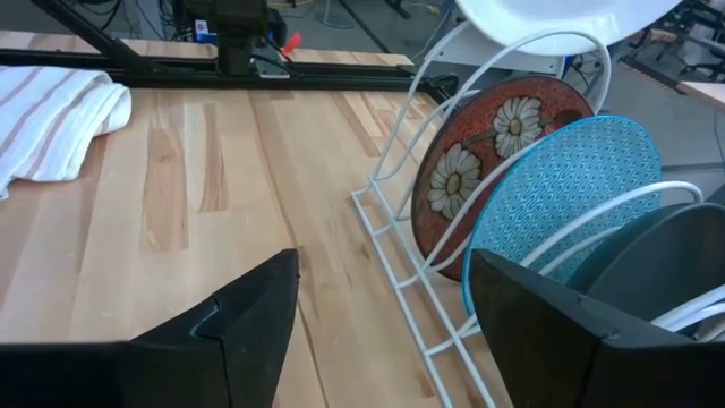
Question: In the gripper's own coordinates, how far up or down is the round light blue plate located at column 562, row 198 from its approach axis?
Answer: Down 44 mm

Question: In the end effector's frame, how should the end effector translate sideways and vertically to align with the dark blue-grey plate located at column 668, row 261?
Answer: Right 197 mm and down 69 mm

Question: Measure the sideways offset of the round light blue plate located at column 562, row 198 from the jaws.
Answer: Right 146 mm

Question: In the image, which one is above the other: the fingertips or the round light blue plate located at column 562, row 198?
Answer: The round light blue plate located at column 562, row 198

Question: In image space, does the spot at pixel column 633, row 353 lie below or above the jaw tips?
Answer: Below

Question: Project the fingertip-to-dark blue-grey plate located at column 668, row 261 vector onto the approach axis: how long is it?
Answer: ~121 mm

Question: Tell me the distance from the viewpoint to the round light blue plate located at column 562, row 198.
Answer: ~288 mm

